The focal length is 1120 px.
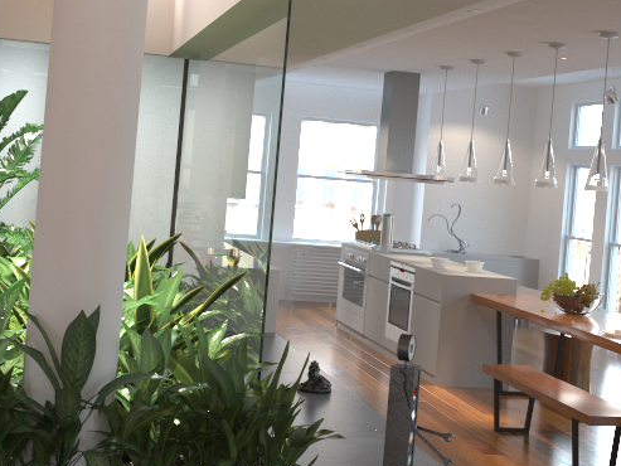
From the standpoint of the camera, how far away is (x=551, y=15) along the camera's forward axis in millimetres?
6395

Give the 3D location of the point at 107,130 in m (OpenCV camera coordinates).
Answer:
(-0.70, -0.36, 3.85)

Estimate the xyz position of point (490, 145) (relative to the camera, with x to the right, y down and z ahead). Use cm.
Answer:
(210, -102, 1296)

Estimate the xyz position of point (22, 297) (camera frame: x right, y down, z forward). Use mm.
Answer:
(-1498, 334, 5837)

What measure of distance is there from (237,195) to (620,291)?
256 inches

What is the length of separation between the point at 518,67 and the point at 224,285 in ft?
16.5

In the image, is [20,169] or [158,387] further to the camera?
[20,169]

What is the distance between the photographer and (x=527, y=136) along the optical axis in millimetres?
13058

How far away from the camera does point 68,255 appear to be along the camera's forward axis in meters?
3.85

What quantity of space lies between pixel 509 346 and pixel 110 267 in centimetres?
514

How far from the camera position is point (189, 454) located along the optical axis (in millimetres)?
4001

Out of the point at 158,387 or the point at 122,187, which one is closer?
the point at 122,187

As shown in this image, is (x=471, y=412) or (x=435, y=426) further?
(x=471, y=412)

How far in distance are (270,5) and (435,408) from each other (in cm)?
343

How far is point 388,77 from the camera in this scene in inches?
416

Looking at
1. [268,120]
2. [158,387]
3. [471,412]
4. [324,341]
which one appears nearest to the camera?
[158,387]

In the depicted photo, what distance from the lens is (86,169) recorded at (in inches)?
151

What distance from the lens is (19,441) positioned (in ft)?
12.4

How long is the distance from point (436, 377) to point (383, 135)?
3004mm

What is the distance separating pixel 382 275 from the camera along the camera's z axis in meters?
9.81

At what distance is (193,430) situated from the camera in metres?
4.00

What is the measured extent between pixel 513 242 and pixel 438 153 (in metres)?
3.73

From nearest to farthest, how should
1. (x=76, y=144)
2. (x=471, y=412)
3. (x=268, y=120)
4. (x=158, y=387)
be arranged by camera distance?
(x=76, y=144) < (x=158, y=387) < (x=268, y=120) < (x=471, y=412)
